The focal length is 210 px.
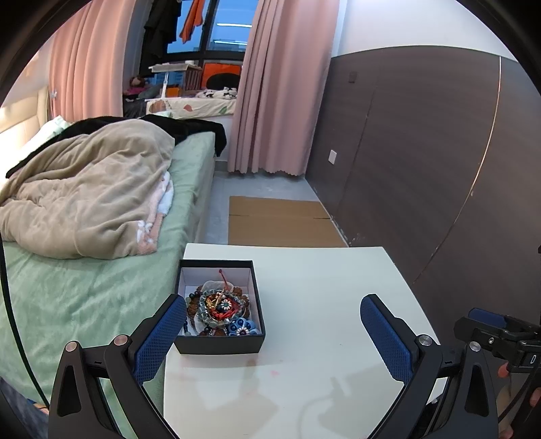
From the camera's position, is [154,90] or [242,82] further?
[154,90]

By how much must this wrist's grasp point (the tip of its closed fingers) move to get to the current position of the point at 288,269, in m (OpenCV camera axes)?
(0.029, 0.028, 0.238)

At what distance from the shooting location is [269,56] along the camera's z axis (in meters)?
1.090

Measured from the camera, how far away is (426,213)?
0.638 meters

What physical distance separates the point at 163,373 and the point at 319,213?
1361 millimetres

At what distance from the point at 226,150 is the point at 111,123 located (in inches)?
44.44

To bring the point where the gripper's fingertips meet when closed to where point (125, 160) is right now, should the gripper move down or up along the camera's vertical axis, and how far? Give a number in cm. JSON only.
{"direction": "up", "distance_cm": 24.8}

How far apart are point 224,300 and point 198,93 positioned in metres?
1.983

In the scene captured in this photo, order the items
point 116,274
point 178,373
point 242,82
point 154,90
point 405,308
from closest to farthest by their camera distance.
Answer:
point 178,373
point 116,274
point 405,308
point 242,82
point 154,90

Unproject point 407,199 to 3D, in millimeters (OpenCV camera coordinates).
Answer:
(569, -150, 734)

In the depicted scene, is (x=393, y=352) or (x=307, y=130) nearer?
(x=393, y=352)

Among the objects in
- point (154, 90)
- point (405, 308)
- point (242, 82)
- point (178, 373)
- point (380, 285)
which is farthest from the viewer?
point (154, 90)

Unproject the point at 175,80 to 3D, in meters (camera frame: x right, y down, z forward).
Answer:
(-1.049, -1.684, 1.627)

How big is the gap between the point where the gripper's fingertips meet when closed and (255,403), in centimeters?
17.2

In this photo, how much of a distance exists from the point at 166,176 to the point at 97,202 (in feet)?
0.866

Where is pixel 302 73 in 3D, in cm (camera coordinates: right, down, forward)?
(22.8, -123.2, 122.4)

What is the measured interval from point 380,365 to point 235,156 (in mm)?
1628

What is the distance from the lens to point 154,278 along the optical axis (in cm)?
30.4

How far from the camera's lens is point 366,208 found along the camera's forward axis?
102.8cm

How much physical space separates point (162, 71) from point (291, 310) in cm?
195.8

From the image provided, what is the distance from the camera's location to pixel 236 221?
3.964 feet

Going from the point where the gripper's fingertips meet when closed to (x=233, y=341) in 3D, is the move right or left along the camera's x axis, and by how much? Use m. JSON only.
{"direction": "left", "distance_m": 0.042}

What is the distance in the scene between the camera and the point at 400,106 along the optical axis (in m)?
0.692

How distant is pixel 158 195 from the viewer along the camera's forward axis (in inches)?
18.05

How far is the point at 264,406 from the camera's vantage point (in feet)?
0.595

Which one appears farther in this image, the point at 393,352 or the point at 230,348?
the point at 230,348

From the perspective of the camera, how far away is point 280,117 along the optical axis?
1431 millimetres
